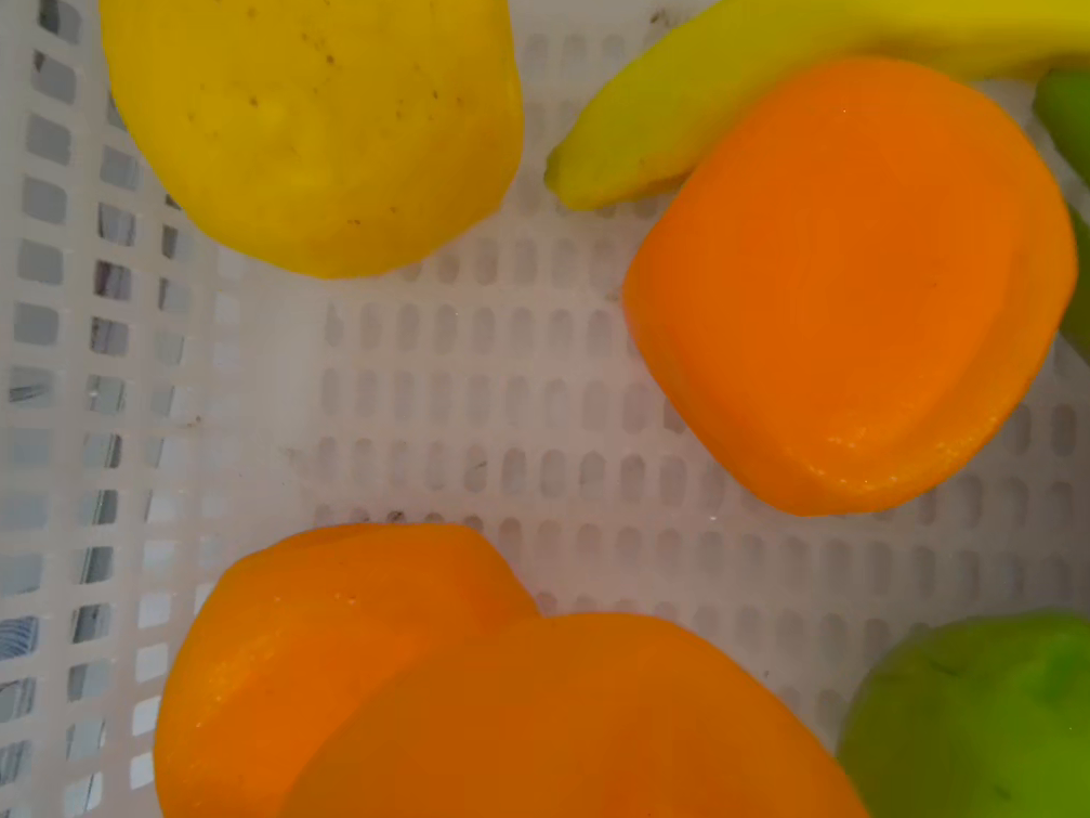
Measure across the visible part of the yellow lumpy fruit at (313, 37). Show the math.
True span ≈ 6.4 cm
Edges: (108, 70), (507, 8)
Apparent span = √((507 - 108)² + (70 - 8)²) = 404 px
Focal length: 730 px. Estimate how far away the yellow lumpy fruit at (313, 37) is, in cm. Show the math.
Distance = focal length × true span / apparent span = 730 × 6.4 / 404 = 11.6 cm
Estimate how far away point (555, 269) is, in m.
0.17
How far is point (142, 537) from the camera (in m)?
0.15
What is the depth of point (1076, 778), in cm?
10.1
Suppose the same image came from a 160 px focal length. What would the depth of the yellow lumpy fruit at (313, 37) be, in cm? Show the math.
Distance = focal length × true span / apparent span = 160 × 6.4 / 404 = 2.5 cm
